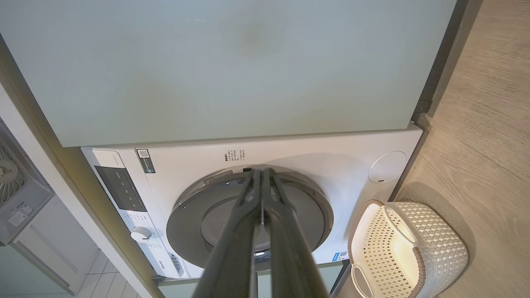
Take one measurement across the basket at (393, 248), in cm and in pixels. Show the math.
Actual size ≈ 31.4 cm
Endpoints: (348, 248), (466, 248)
Size in pixels = 466 − 348 = 118 px
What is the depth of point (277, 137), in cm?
45.5
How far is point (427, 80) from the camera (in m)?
0.430
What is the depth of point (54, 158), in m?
0.401
